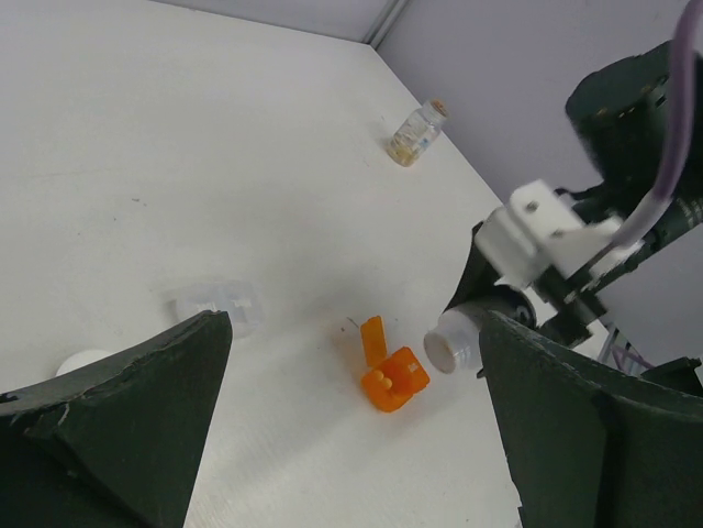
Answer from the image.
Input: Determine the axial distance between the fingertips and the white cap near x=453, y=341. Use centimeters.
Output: 7.9 cm
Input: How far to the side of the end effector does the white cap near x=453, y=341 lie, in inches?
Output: right 2.9 in
